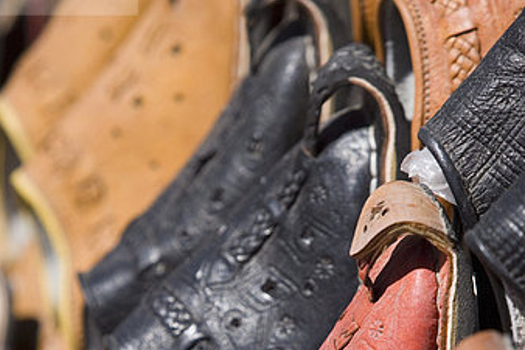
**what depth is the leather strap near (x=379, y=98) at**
around 434 mm

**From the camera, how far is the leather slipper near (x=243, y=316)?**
around 460 mm

